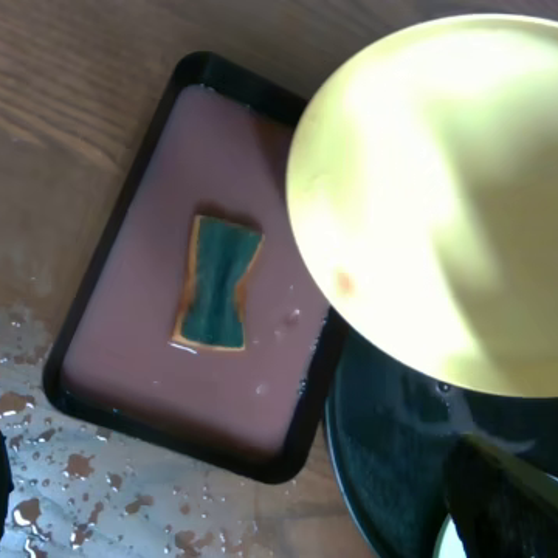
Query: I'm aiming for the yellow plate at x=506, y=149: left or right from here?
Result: right
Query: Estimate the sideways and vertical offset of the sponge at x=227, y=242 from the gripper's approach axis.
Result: left 0.1 cm and down 6.0 cm
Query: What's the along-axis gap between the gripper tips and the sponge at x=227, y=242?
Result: 26.0 cm
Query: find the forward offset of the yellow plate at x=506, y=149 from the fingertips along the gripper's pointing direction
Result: 13.3 cm
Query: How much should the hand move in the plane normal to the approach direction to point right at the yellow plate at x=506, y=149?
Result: right 11.2 cm and up 3.1 cm
